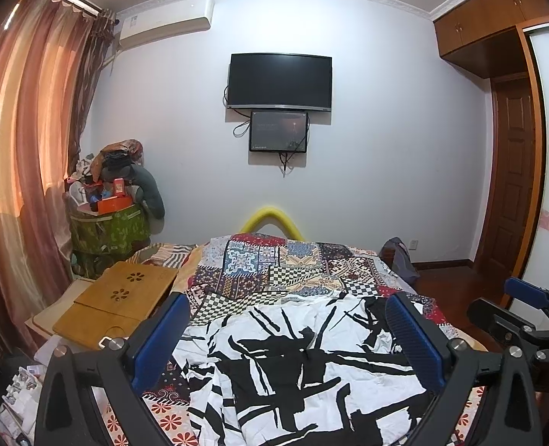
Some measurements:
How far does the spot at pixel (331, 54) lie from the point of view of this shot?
5 ft
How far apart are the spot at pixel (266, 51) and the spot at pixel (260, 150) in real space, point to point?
3 ft
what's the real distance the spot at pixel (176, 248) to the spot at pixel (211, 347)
3 ft
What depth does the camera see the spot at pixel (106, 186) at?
5 ft
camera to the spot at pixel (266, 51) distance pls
5 ft
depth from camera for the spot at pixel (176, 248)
4 ft
